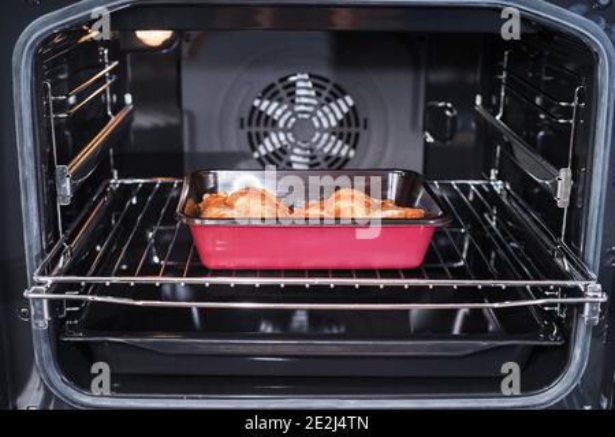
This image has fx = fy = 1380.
Prompt: Estimate the camera's range to the oven wire rack at [453, 257]. Use a full sentence.
Response: From where the picture was taken, the oven wire rack at [453, 257] is about 1.33 meters away.

Prompt: Can you estimate how long the pink baking dish is? Use a full sentence.
Response: The maximum extent of the pink baking dish is roughly 0.24 meters.

Prompt: Need to know how long the oven wire rack at [453, 257] is before moving on. Use a full sentence.
Response: The object referred to as the oven wire rack at [453, 257] is roughly 0.51 meters long.

Prompt: Estimate the distance between the camera and the pink baking dish. Use a full sentence.
Response: The pink baking dish has a depth from the camera of 1.20 meters.

